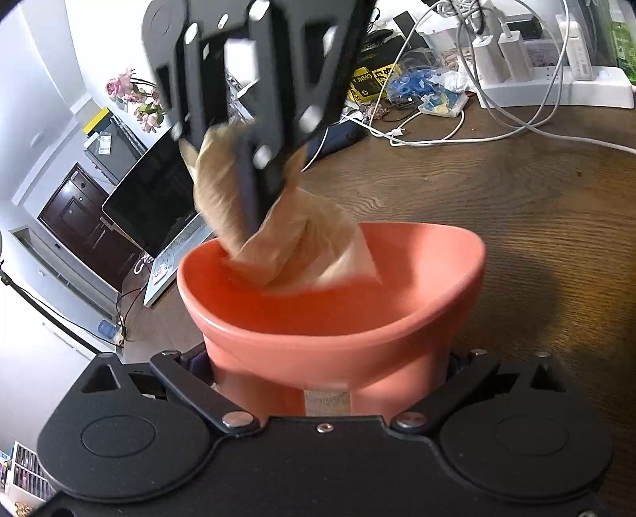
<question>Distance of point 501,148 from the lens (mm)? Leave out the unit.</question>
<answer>262</answer>
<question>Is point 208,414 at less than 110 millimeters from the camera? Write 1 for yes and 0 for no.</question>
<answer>1</answer>
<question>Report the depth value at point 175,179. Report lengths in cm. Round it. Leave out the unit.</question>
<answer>72</answer>
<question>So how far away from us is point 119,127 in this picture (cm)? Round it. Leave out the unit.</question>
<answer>255</answer>
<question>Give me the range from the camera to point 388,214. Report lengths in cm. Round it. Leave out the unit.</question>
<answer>30</answer>
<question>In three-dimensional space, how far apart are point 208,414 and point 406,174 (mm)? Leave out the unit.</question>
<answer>329</answer>
